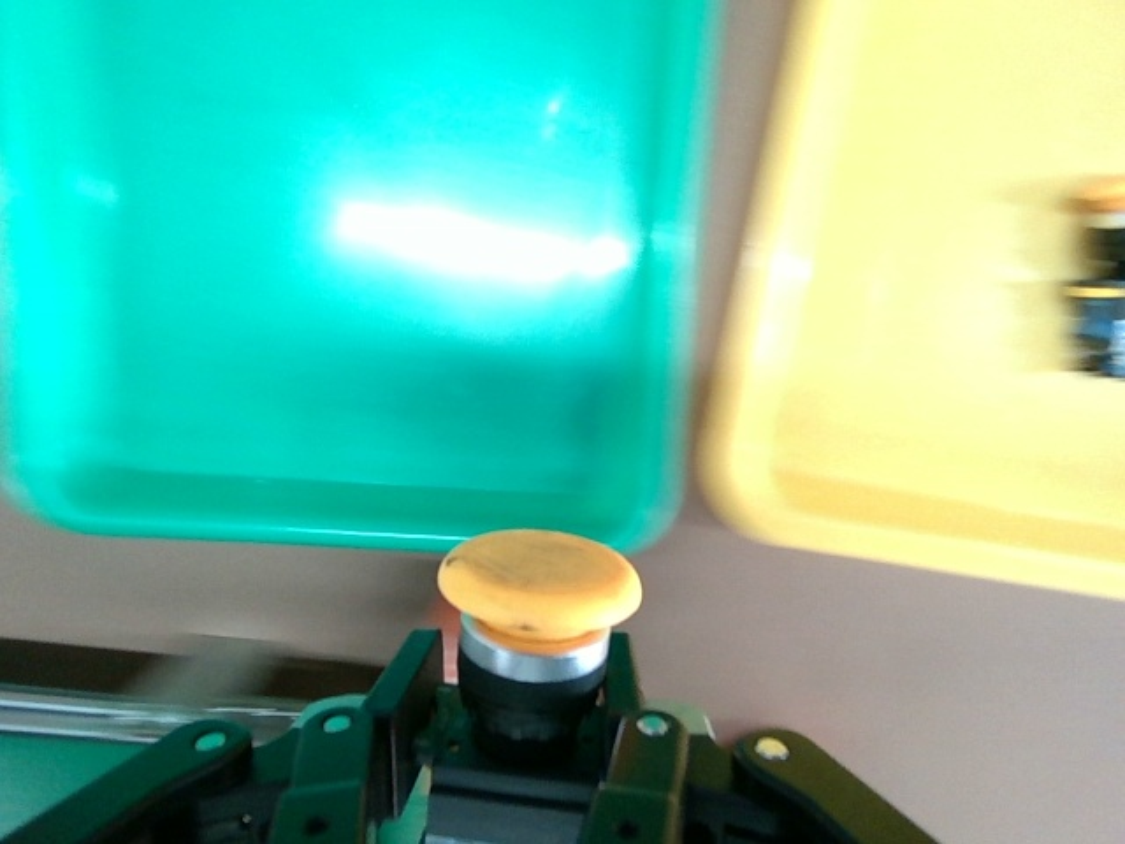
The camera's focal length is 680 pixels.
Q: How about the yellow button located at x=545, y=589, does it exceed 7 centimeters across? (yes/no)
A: No
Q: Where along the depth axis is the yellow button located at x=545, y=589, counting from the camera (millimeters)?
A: About 126 millimeters
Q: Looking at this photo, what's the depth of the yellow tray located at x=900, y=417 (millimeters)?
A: About 293 millimeters
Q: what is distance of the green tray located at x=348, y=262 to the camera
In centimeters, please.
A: About 27.1 centimeters
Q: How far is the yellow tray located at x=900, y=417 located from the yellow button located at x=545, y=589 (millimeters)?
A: About 226 millimeters
